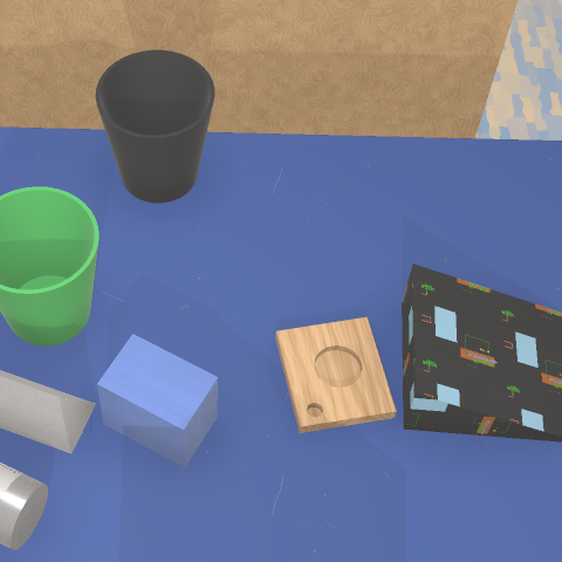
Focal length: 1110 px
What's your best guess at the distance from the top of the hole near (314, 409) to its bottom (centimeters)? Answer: 0.6
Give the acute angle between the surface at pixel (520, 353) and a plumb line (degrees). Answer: 67
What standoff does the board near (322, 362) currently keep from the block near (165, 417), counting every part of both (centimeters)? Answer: 5.3
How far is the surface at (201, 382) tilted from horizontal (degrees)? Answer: 0
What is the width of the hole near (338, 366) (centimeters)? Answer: 3.3
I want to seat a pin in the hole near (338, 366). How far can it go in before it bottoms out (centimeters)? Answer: 0.6
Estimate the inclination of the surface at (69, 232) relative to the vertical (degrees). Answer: 9
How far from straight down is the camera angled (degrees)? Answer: 34
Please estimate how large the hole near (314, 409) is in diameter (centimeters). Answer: 1.1
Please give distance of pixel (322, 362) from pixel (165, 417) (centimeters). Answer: 13.9
